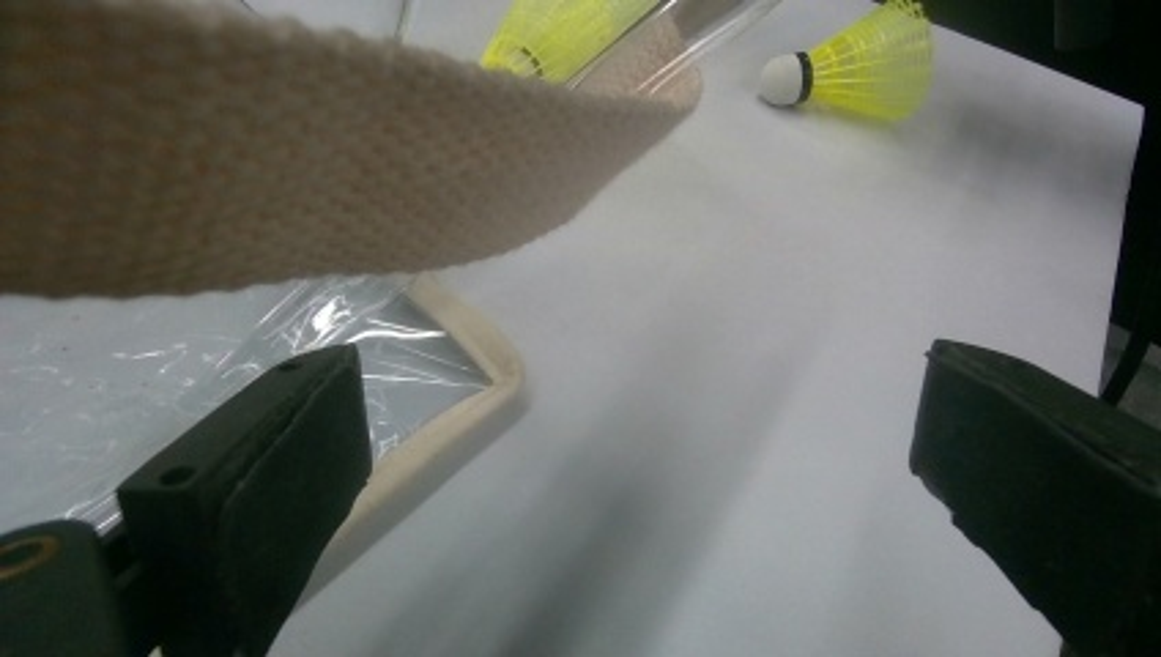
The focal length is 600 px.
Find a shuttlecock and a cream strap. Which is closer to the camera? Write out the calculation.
Shuttlecock: pixel (863, 72), depth ≈ 31.6 cm
Cream strap: pixel (239, 151), depth ≈ 3.8 cm
Compare the depths: 3.8 < 31.6
Answer: cream strap
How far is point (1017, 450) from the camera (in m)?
0.07
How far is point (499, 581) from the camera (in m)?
0.14
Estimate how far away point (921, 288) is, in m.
0.24
